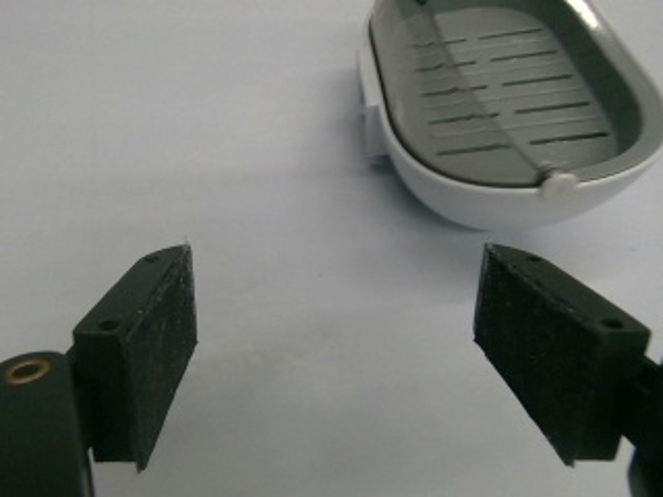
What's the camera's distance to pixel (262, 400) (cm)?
That's 12.8cm.

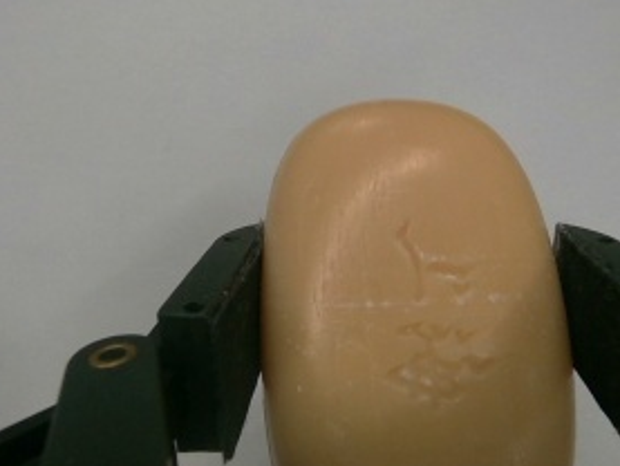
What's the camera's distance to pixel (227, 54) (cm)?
That's 24.2cm.

